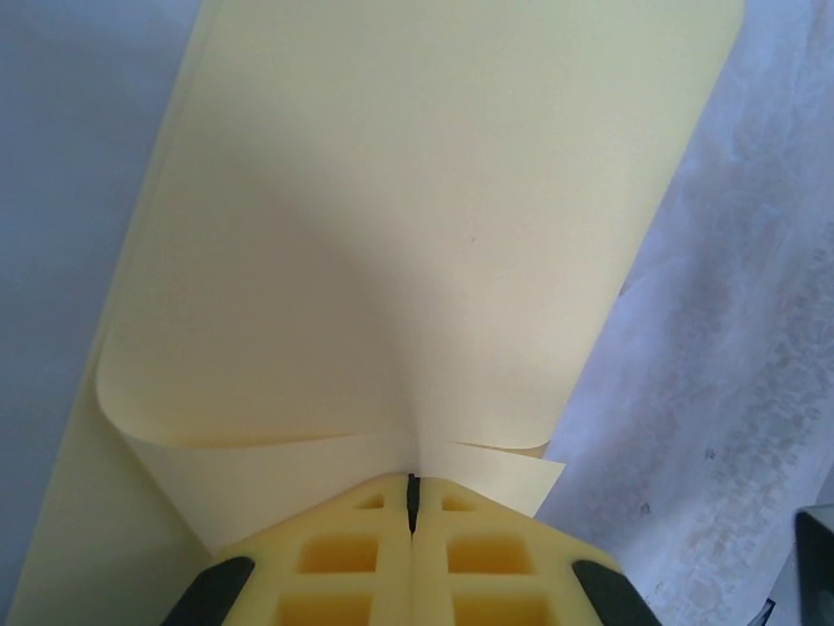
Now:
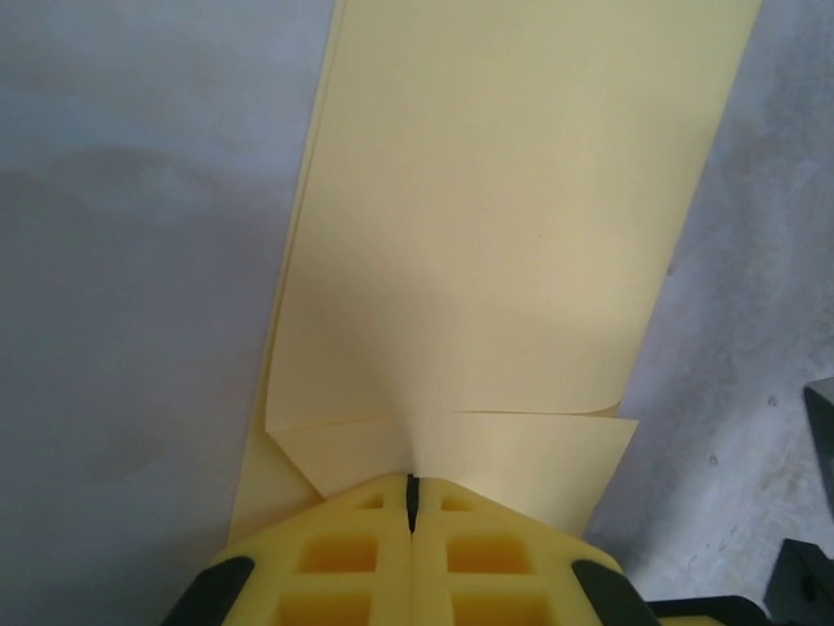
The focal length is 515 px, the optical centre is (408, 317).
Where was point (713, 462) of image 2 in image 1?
[645, 510]
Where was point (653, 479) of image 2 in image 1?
[580, 523]
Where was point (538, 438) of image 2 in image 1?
[451, 458]
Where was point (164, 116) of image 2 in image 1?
out of view
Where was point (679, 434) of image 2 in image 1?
[612, 476]
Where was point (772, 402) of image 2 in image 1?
[709, 455]
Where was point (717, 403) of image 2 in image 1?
[655, 448]
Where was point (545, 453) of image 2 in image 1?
[458, 477]
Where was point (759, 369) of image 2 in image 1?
[700, 417]
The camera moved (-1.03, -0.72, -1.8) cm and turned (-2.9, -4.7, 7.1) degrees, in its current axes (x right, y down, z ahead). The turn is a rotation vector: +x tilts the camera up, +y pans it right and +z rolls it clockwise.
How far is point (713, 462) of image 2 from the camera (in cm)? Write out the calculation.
Same point in image 1: (645, 510)
Lens distortion: small
Without the rotation = (645, 510) rotated by (2.9, 4.7, -7.1) degrees = (715, 455)
Shift in y = 455 − 462 = -7 px, too small to triangulate
Estimated depth ≈ 20.0 cm
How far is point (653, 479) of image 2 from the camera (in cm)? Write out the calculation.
Same point in image 1: (580, 523)
Lens distortion: small
Without the rotation = (580, 523) rotated by (2.9, 4.7, -7.1) degrees = (648, 474)
Shift in x = 648 − 653 = -5 px, too small to triangulate
Estimated depth ≈ 16.8 cm
